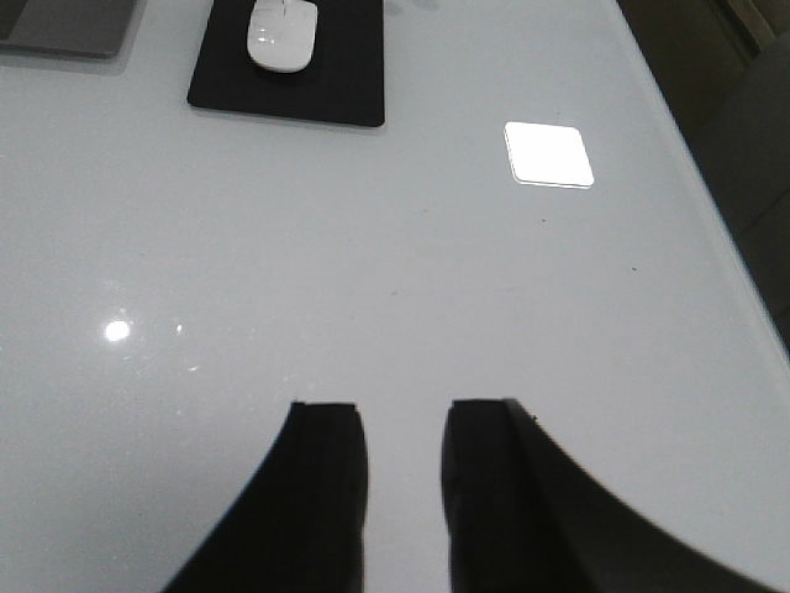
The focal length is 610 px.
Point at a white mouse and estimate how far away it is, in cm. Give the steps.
Location: (280, 33)
Endpoints: (248, 36), (314, 36)
Size in the image = 314 - 248 = 66 px
Real size ≈ 5.7 cm
Distance from the camera = focal length * real size / size in the image = 610 * 5.7 / 66 = 52.7 cm
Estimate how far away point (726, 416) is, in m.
0.408
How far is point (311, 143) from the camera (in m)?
0.497
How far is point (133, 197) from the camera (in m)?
0.437
